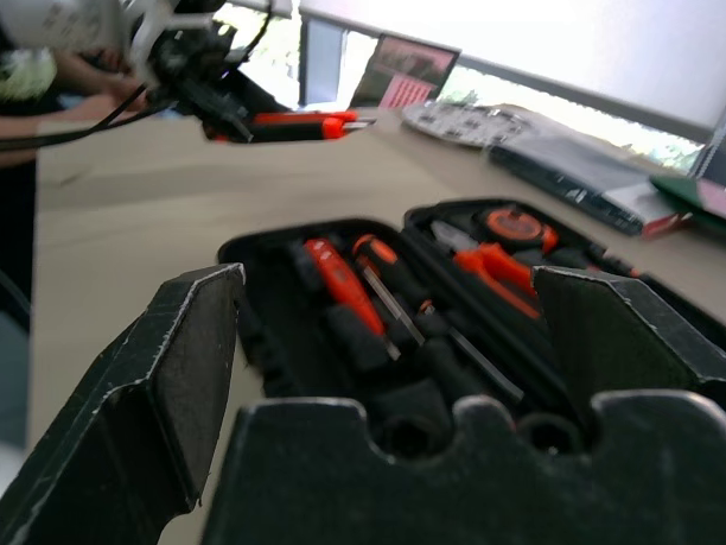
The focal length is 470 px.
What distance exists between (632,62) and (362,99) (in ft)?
1.920

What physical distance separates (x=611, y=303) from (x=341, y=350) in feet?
0.671

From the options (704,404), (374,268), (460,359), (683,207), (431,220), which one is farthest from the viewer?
(683,207)

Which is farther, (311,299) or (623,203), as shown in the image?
(623,203)

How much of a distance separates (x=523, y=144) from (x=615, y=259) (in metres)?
0.282

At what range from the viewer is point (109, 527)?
2.22 inches

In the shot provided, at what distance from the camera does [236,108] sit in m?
0.342

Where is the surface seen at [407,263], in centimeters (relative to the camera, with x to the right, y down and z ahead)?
(3.2, -0.7, 34.0)

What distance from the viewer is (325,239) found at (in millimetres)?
353

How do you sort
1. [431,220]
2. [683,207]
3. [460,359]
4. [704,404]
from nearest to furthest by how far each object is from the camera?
[704,404] → [460,359] → [431,220] → [683,207]

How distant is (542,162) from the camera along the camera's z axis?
548mm

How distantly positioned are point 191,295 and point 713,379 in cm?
7.2

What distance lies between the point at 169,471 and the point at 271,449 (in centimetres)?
2.7

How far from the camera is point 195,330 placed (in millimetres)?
72

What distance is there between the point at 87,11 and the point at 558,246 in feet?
1.278

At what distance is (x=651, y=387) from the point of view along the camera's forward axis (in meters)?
0.065

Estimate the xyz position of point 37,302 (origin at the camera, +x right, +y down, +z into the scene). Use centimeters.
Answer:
(-20.9, 1.9, 29.6)

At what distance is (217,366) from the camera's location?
8.2 centimetres

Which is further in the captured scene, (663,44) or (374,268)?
(663,44)

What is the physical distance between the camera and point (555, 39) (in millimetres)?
891

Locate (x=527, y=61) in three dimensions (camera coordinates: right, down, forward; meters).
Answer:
(0.332, -0.428, 0.940)

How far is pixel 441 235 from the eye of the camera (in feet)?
1.240

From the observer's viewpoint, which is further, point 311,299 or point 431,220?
point 431,220
